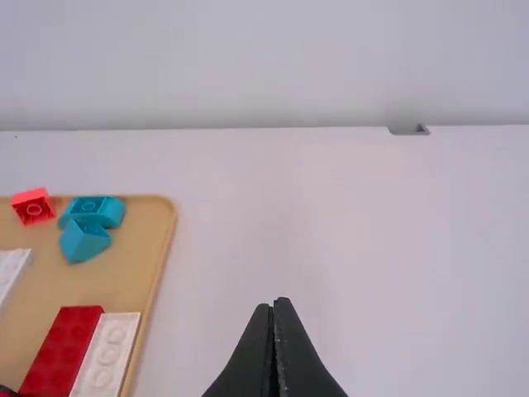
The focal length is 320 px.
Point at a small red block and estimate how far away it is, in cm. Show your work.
Pixel: (33, 205)
Opposite edges: (28, 191), (37, 223)
Apparent size = √((37 − 28)² + (223 − 191)²) = 33 px
Physical size ≈ 3.7 cm
Depth = focal length × physical size ÷ apparent size = 320 × 3.7 ÷ 33 = 35.9 cm
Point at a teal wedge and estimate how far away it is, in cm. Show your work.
Pixel: (83, 241)
Opposite edges: (73, 219), (92, 257)
Apparent size = √((92 − 73)² + (257 − 219)²) = 42 px
Physical size ≈ 4.2 cm
Depth = focal length × physical size ÷ apparent size = 320 × 4.2 ÷ 42 = 32.0 cm
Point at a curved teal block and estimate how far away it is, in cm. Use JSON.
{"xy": [102, 212], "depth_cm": 34.2}
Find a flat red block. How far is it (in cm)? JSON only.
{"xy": [64, 347], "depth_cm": 23.4}
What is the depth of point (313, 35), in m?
0.478
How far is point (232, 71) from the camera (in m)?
0.507
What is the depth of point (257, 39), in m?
0.479
